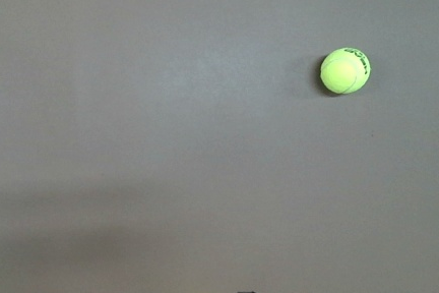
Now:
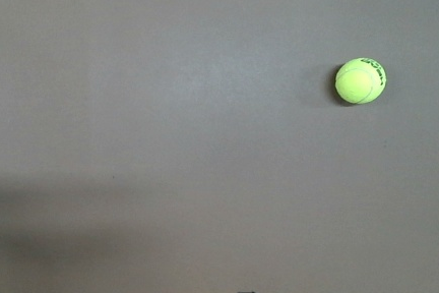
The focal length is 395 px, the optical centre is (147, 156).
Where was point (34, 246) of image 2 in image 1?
[26, 246]
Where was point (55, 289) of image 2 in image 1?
[48, 288]
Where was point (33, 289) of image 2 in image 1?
[26, 288]
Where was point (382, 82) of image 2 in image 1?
[366, 72]
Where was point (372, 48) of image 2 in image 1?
[355, 38]
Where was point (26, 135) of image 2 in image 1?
[15, 136]
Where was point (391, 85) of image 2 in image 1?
[376, 74]
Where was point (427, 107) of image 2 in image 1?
[412, 95]
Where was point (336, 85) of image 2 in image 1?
[321, 76]
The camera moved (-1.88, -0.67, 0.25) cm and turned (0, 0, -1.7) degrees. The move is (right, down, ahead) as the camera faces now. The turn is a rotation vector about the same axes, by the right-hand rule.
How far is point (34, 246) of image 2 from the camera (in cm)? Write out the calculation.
Same point in image 1: (26, 246)
Lens distortion: small
With the camera's turn undone = (26, 246) rotated by (0, 0, 1.7) degrees = (23, 242)
Disparity in x = 23 - 34 = -11 px
Pixels from centre = 23 - 147 = -124 px
Depth = (focal length · move right - pixels from centre · move ahead) / disparity = (395 · (-1.88) - (-124) · 0.25) / (-11) = (-742.6 - (-31)) / (-11) = -711.6 / (-11) = 64.7 cm
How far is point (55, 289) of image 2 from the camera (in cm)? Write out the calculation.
Same point in image 1: (48, 288)
Lens distortion: small
With the camera's turn undone = (48, 288) rotated by (0, 0, 1.7) degrees = (44, 285)
Disparity in x = 44 - 55 = -11 px
Pixels from centre = 44 - 147 = -103 px
Depth = (focal length · move right - pixels from centre · move ahead) / disparity = (395 · (-1.88) - (-103) · 0.25) / (-11) = (-742.6 - (-25.75)) / (-11) = -716.85 / (-11) = 65.2 cm
